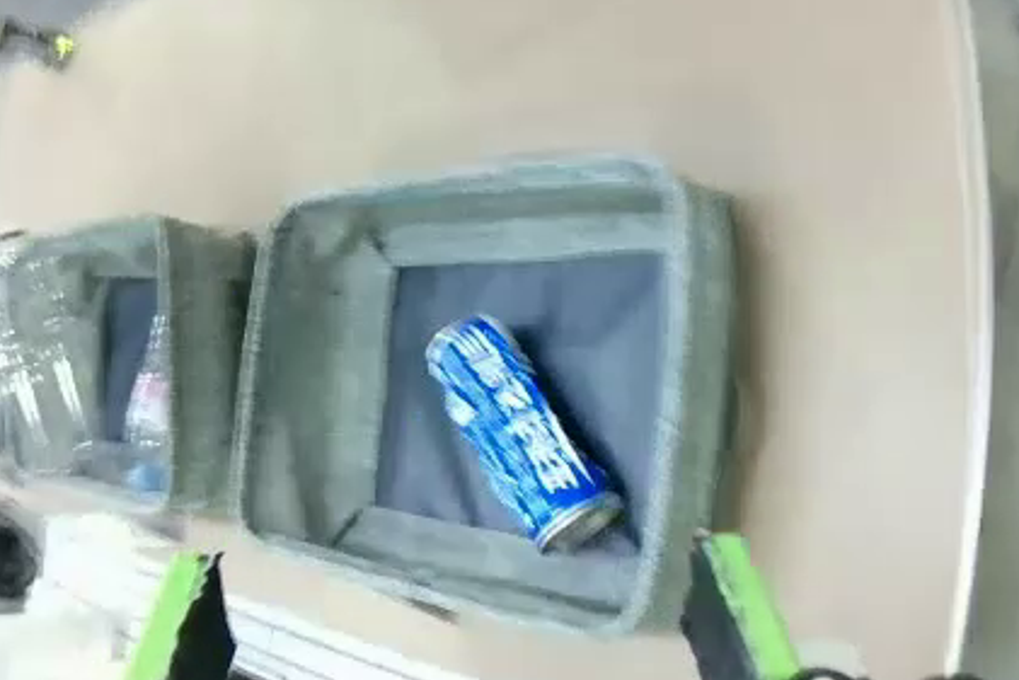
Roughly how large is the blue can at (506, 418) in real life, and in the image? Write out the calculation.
Actual size ~ 13.8 cm
Edges: (446, 330), (587, 538)
Size in pixels = sqrt((587 - 446)**2 + (538 - 330)**2) = 251 px
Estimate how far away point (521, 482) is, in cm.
44.1
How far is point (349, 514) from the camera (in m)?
0.564
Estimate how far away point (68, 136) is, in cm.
99.1
